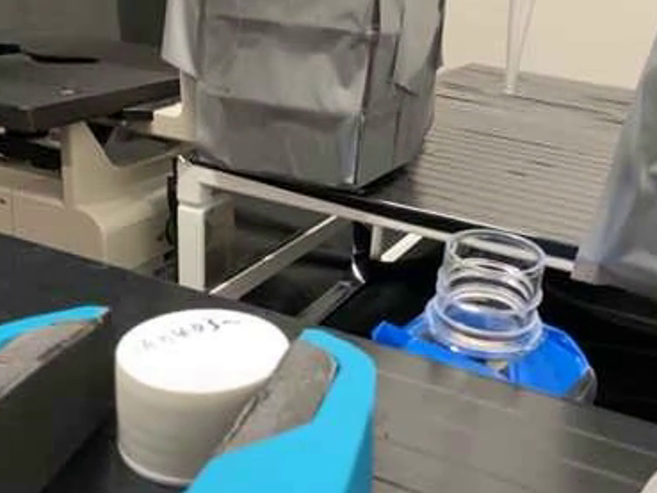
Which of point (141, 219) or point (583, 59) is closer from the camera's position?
point (141, 219)

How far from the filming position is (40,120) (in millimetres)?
386

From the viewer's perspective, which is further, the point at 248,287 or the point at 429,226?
the point at 248,287

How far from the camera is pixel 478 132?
537 mm

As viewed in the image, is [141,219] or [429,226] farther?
[141,219]

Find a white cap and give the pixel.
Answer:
(200,390)

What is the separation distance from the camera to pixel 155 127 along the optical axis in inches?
17.06

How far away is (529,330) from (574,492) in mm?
80

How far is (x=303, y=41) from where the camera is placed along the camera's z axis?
35.5 cm

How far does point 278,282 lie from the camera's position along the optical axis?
0.638 metres

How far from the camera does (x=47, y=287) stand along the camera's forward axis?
0.268 metres

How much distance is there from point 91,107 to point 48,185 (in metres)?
0.065

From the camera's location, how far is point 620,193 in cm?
28.8

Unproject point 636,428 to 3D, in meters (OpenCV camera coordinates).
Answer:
(0.084, 0.050, 0.203)

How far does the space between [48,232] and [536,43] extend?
0.609 meters

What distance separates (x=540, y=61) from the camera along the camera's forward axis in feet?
2.841

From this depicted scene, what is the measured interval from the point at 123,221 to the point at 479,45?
58.0 cm

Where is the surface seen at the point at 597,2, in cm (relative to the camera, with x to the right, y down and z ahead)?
(28.7, -26.1, 81.9)
